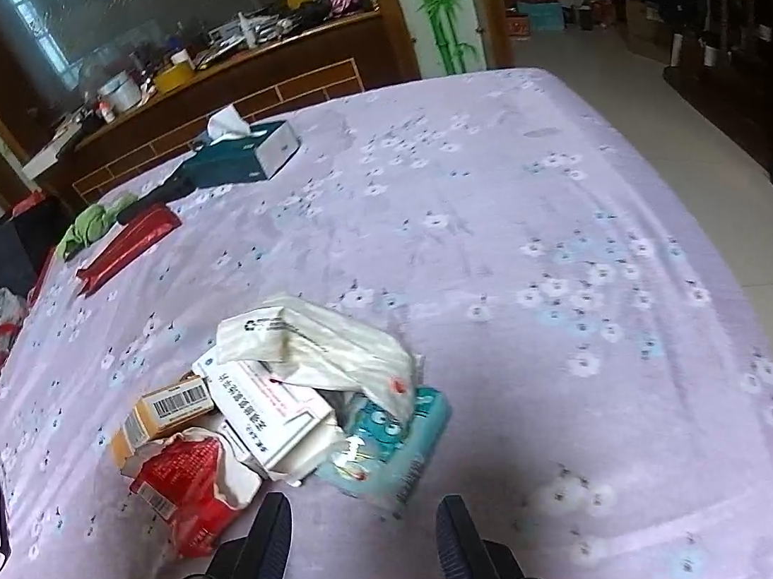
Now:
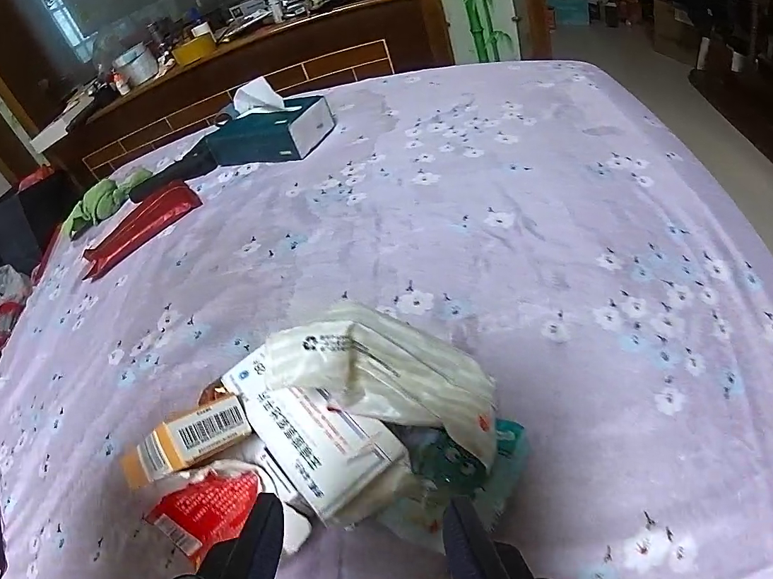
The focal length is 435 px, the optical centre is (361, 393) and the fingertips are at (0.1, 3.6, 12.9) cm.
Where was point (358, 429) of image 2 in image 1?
[295, 396]
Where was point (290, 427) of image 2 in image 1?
[243, 399]
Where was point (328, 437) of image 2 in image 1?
[272, 404]
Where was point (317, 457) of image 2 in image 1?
[263, 420]
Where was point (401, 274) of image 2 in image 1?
[348, 275]
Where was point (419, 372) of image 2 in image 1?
[343, 347]
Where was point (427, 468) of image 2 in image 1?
[356, 428]
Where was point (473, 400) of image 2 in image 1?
[390, 368]
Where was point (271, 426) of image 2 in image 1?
[229, 400]
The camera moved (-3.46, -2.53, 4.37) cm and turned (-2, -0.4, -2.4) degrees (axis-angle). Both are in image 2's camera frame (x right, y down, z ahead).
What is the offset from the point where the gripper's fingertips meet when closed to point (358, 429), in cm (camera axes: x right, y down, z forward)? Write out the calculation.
In image 1: (295, 396)
Lens distortion: small
Corrected for the turn = (295, 396) rotated by (2, 0.4, 2.4) degrees = (298, 378)
Parallax in x = 298 - 358 = -60 px
Pixels from centre = 298 - 361 = -63 px
Depth = (focal length * move right - pixels from centre * move ahead) / parallax = (435 * (-3.46) - (-63) * 4.37) / (-60) = (-1505.1 - (-275.31)) / (-60) = -1229.79 / (-60) = 20.5 cm
Right of the camera = (x - centre x) * depth / focal length = (358 - 361) * 20.5 / 435 = -0.1 cm
Down from the camera = (y - centre y) * depth / focal length = (429 - 393) * 20.5 / 435 = 1.7 cm
Offset = (right, down, depth) - fingertips = (-0.1, 1.7, 20.5) - (0.1, 3.6, 12.9) = (-0.2, -1.9, 7.6) cm
Would the fingertips close on that exact spot? no
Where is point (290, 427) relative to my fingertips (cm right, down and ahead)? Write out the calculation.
In image 1: (243, 399)
Lens distortion: small
Corrected for the turn = (243, 399) rotated by (2, 0.4, 2.4) degrees = (246, 379)
Parallax in y = 379 - 427 = -48 px
Pixels from centre = 379 - 393 = -14 px
Depth = (focal length * move down - pixels from centre * move ahead) / parallax = (435 * (-2.53) - (-14) * 4.37) / (-48) = (-1100.55 - (-61.18)) / (-48) = -1039.37 / (-48) = 21.7 cm
Right of the camera = (x - centre x) * depth / focal length = (290 - 361) * 21.7 / 435 = -3.5 cm
Down from the camera = (y - centre y) * depth / focal length = (427 - 393) * 21.7 / 435 = 1.7 cm
Offset = (right, down, depth) - fingertips = (-3.5, 1.7, 21.7) - (0.1, 3.6, 12.9) = (-3.6, -1.9, 8.8) cm
Would the fingertips close on that exact spot? no
